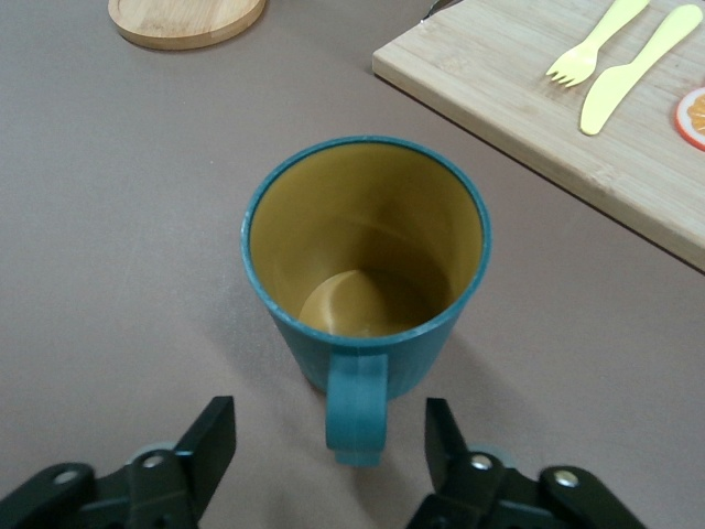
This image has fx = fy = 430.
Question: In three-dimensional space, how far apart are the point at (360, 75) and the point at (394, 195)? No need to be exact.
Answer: about 19 centimetres

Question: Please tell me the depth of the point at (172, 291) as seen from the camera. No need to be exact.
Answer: about 24 centimetres

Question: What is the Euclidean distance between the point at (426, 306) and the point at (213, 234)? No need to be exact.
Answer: about 13 centimetres

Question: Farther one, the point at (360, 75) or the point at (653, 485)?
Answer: the point at (360, 75)

